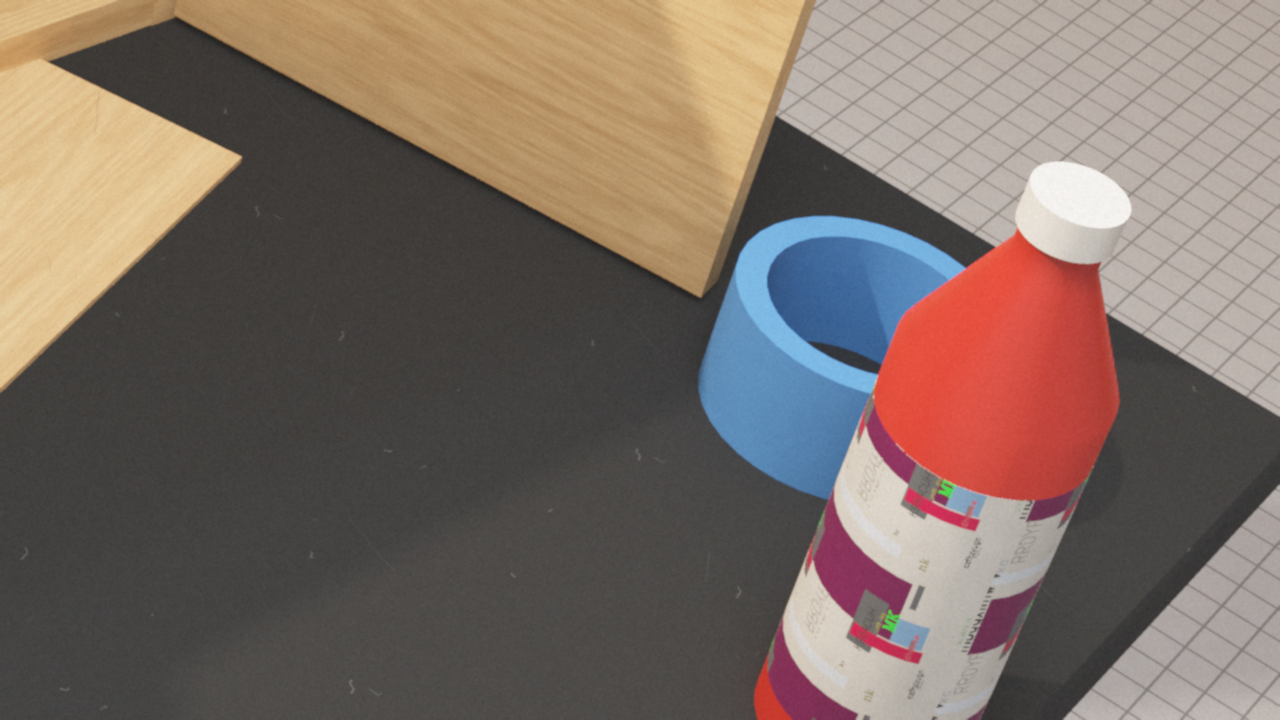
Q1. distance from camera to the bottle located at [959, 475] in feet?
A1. 3.5

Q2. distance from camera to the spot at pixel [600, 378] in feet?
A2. 4.2

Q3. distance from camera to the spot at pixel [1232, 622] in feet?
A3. 9.0

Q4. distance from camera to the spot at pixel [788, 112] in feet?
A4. 10.3

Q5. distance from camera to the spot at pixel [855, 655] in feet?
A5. 3.7

